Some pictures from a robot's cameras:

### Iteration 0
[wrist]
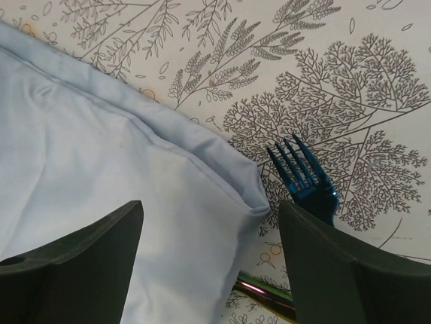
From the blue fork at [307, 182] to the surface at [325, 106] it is 4.4 cm.

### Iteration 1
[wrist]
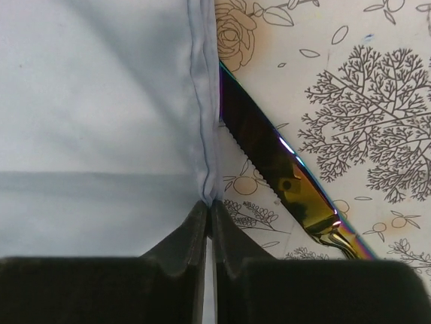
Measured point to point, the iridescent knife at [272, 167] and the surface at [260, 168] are 0.6 cm apart.

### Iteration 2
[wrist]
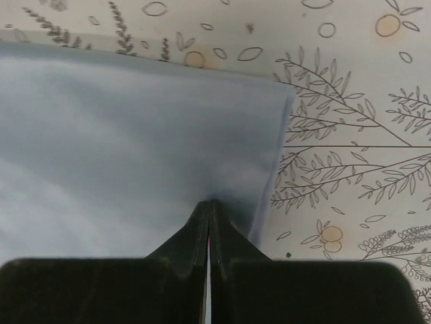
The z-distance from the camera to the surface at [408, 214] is 14.1 cm.
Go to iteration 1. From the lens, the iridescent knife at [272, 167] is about 13.8 cm away.

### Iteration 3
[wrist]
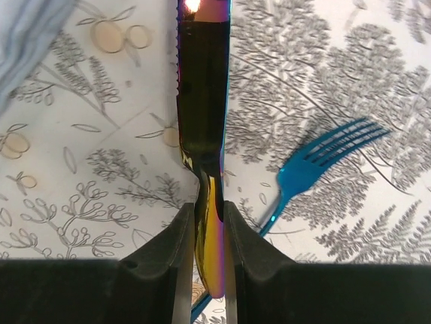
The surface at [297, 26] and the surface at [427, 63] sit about 6.8 cm from each other.

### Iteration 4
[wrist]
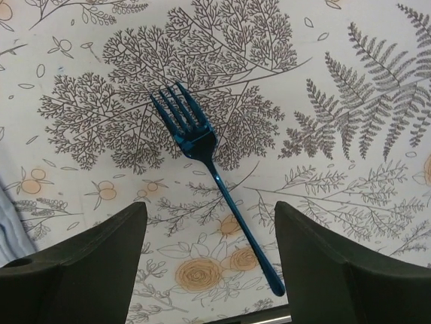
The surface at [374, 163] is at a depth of 21.8 cm.
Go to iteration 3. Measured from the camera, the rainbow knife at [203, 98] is 11.6 cm away.
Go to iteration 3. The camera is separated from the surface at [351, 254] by 20.8 cm.
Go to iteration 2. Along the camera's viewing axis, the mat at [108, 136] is 14.9 cm out.
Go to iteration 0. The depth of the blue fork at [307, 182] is 17.3 cm.
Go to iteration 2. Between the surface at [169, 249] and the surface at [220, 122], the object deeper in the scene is the surface at [220, 122].
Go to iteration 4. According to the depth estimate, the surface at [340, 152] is 20.9 cm from the camera.
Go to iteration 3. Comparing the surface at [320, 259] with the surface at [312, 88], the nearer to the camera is the surface at [312, 88].
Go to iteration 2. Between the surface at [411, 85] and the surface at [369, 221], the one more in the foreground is the surface at [411, 85].
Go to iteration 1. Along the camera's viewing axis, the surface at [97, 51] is 12.4 cm out.
